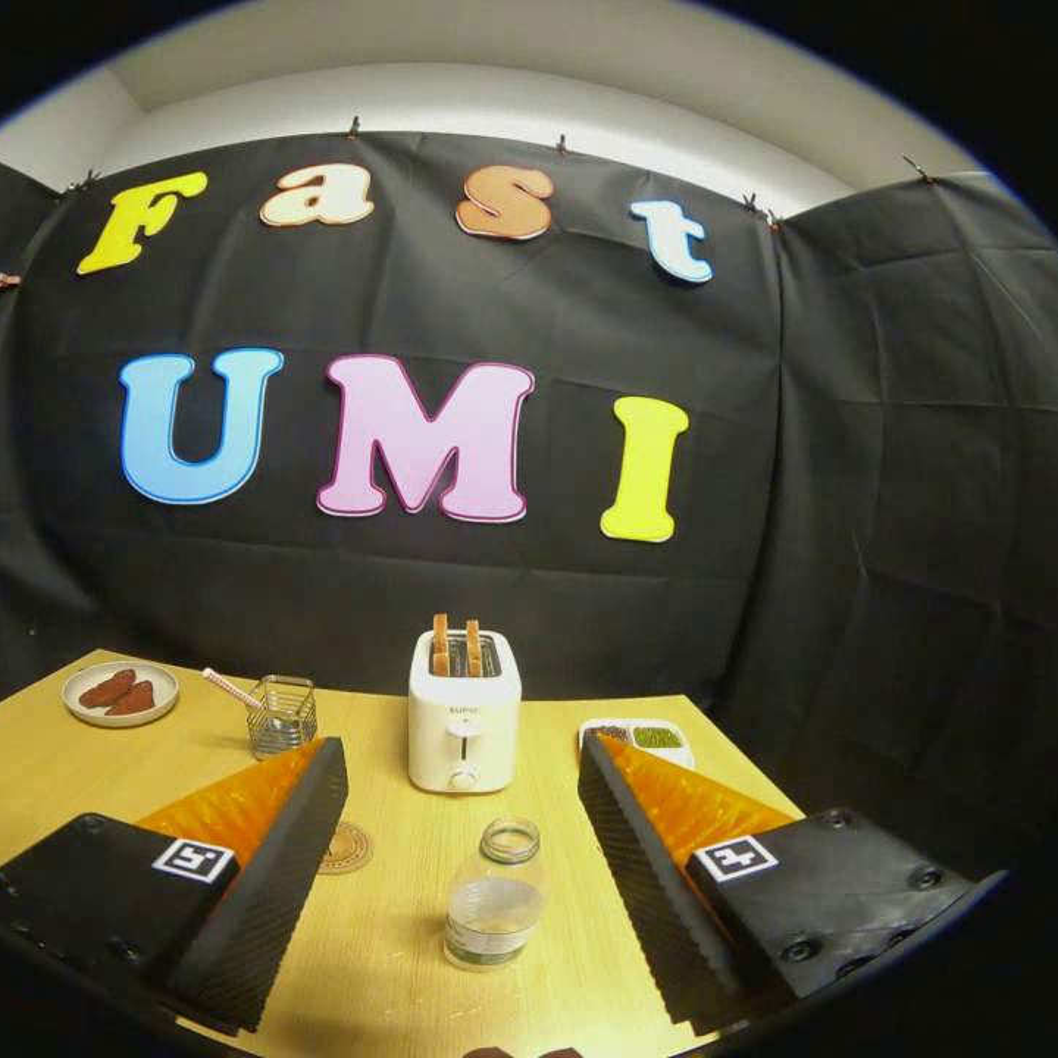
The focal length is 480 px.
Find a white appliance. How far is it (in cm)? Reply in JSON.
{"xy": [466, 707], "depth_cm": 46.7}
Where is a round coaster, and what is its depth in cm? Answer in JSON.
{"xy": [348, 850], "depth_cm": 38.0}
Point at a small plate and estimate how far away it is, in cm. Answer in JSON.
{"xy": [87, 678], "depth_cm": 59.5}
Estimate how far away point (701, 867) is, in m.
0.064
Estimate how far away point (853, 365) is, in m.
0.732
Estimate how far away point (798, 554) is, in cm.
86.8
